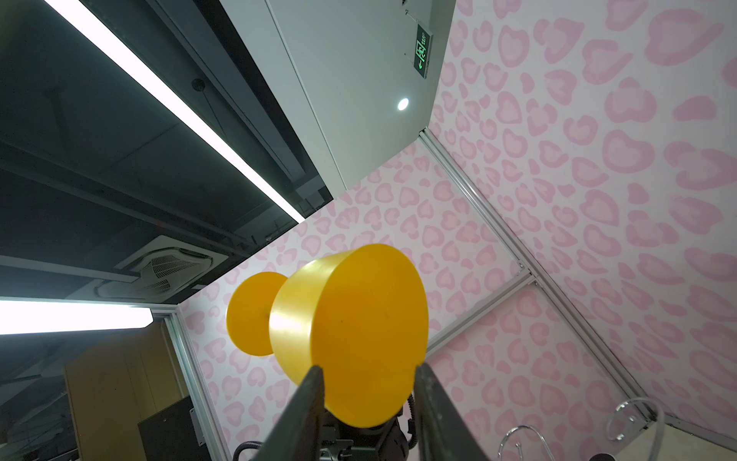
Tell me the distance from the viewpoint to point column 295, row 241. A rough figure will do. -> 90 centimeters.
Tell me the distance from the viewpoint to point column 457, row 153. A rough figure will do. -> 84 centimeters.
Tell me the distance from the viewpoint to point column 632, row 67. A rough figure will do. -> 35 centimeters.
